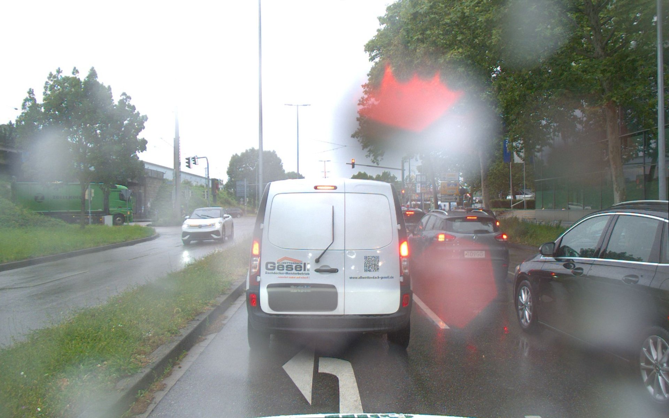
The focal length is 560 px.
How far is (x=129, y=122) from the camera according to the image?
1281 inches

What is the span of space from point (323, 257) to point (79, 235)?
2559 cm

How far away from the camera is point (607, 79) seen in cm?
1681

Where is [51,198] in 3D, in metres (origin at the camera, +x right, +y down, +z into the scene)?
(-25.25, -0.59, 49.30)

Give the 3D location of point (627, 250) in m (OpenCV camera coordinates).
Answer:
(2.75, 0.41, 5.38)

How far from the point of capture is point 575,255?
6132mm

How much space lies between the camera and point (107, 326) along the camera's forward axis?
6.09m

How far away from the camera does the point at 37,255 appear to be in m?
19.1

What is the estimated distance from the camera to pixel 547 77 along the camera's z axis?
20.7m

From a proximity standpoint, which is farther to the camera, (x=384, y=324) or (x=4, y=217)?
(x=4, y=217)

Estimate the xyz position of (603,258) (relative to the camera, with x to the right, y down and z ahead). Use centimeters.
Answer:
(255, 49, 544)

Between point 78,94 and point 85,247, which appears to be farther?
point 78,94

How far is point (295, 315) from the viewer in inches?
219

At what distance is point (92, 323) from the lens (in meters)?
6.65

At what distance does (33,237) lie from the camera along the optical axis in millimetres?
24600

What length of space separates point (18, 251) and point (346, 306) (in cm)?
1722

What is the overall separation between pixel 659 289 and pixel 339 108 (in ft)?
10.4

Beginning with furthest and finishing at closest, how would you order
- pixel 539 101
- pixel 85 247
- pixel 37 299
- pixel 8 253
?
pixel 539 101 > pixel 85 247 > pixel 8 253 > pixel 37 299

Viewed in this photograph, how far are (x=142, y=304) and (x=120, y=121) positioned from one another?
2591 cm

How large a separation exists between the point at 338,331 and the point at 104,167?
28.8m

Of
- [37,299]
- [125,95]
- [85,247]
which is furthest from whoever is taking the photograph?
[125,95]

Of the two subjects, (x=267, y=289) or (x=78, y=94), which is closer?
(x=267, y=289)

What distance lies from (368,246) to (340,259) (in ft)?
1.01
